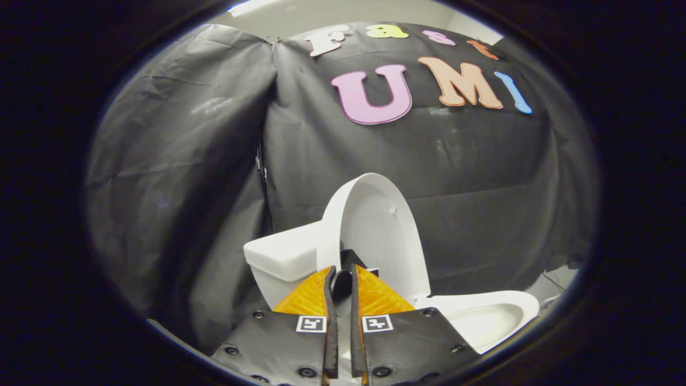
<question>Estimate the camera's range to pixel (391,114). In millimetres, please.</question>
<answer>Approximately 553 mm.</answer>
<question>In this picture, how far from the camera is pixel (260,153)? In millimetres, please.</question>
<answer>Approximately 628 mm.</answer>
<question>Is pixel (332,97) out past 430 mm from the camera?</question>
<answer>Yes.</answer>
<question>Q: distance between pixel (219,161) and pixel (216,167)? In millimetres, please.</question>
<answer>Approximately 25 mm.</answer>
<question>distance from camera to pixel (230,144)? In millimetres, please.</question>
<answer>Approximately 471 mm.</answer>
